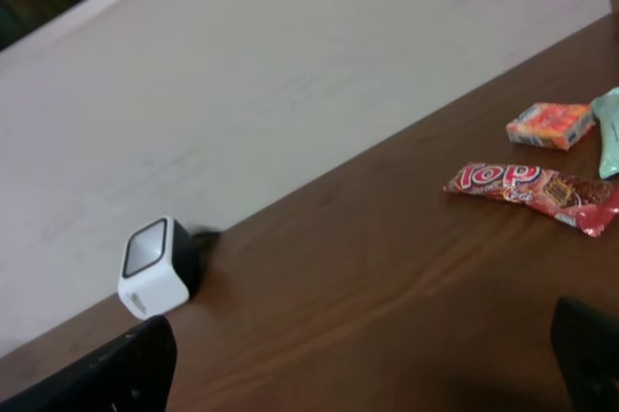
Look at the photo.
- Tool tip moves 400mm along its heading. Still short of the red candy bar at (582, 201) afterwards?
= no
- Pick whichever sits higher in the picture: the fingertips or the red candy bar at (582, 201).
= the red candy bar at (582, 201)
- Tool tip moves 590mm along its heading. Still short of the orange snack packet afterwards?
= no
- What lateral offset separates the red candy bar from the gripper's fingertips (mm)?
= 182 to the right
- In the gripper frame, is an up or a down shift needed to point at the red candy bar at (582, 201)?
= down
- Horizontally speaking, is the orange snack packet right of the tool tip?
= yes
